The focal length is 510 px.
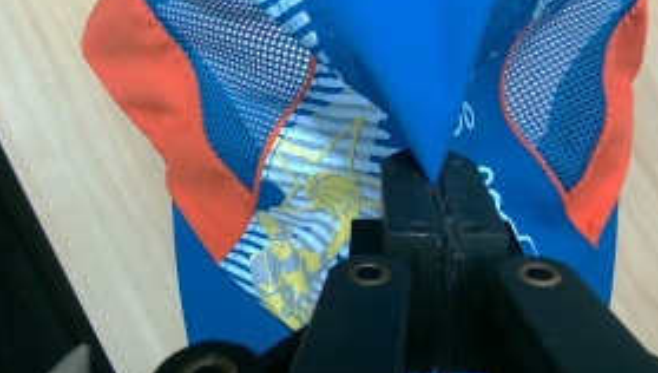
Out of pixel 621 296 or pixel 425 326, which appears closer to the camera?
pixel 425 326

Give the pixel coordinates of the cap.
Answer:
[402, 29]

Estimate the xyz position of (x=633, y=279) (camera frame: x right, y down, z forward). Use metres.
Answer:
(0.224, 0.069, 0.359)

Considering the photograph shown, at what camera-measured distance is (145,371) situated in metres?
0.356

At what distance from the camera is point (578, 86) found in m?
0.140

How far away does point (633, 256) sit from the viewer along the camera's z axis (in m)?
0.360

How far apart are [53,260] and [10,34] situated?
16.2cm

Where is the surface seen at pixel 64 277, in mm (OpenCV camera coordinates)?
(-183, 63, 382)

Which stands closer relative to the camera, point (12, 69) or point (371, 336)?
point (371, 336)

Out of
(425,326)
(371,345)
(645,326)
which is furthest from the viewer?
(645,326)

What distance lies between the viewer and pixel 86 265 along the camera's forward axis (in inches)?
14.24

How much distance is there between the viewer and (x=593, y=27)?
13.6cm

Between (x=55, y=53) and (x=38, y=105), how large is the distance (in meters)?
0.038

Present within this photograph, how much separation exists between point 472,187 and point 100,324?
0.328 meters

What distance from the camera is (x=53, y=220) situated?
36.4 centimetres

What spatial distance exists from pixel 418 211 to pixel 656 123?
1.215 ft

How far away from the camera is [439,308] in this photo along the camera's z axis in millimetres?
83

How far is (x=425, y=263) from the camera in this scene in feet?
0.269
